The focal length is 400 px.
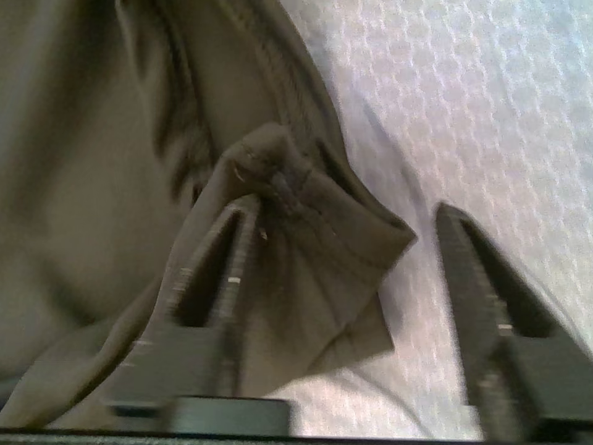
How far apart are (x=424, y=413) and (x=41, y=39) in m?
0.179

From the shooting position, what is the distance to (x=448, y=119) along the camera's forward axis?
12.3 cm

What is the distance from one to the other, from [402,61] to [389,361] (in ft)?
0.343

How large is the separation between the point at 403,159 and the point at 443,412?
0.307 feet

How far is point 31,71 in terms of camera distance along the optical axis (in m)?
0.126

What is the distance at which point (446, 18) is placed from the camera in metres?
0.118

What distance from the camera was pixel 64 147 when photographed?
5.24 inches

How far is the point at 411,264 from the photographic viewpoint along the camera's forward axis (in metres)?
0.136

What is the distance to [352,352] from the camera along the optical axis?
0.453ft

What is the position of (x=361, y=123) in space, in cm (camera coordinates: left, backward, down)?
(-2.1, -13.2, -3.3)

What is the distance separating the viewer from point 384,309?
142mm

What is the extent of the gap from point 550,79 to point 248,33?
91mm

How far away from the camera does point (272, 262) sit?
0.398 ft

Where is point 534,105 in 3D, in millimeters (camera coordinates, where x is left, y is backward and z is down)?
(-71, -116, -35)

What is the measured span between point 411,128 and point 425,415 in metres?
0.104

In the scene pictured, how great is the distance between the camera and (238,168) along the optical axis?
114mm

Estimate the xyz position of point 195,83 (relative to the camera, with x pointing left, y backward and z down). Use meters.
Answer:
(0.031, -0.123, -0.042)

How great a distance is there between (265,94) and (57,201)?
80mm
